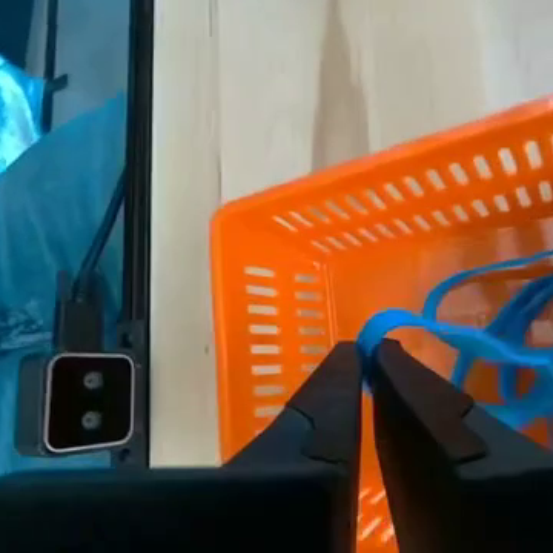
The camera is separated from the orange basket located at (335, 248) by 20 centimeters.
